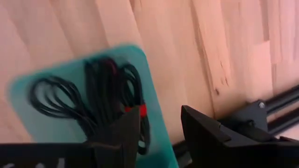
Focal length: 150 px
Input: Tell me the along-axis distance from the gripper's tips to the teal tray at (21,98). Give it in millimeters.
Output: 66 mm
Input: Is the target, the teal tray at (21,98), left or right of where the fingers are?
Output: left
